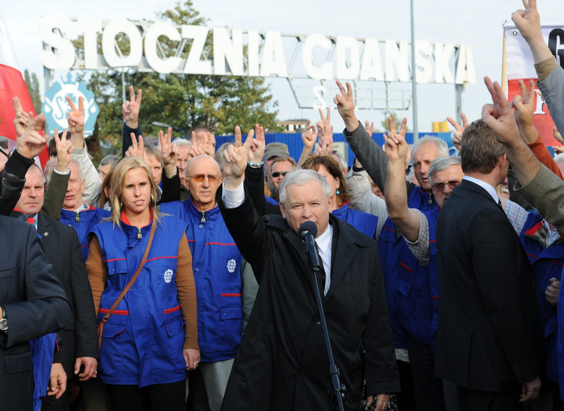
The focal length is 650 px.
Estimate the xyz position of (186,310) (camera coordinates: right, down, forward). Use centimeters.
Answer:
(-68, 75, 461)

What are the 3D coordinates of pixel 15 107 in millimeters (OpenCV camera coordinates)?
(-1795, -661, 4379)

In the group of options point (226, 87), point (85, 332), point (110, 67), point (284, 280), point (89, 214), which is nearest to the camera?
point (284, 280)

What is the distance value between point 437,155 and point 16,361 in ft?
11.7

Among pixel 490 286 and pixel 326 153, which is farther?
pixel 326 153

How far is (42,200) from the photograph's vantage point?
177 inches

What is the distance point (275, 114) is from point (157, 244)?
3184 centimetres

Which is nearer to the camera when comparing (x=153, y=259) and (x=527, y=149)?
(x=527, y=149)

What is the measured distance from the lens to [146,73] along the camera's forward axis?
109 feet

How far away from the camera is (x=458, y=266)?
11.5 ft

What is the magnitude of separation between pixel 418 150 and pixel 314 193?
2.00m

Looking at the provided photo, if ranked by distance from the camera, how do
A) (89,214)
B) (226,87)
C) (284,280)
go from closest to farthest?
1. (284,280)
2. (89,214)
3. (226,87)

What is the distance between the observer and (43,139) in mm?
3340

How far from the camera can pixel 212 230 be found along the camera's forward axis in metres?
4.93

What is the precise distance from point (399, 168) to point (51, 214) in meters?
2.59

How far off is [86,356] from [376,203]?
2.63 m

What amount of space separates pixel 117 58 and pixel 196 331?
964 inches

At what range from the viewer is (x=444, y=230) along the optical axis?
3648 millimetres

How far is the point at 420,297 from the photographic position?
4.40 meters

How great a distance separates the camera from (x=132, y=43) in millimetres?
27625

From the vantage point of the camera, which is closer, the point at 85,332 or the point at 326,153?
the point at 85,332

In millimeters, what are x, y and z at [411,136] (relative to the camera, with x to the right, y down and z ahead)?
(6615, -3540, 33188)

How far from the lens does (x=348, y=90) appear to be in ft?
15.8
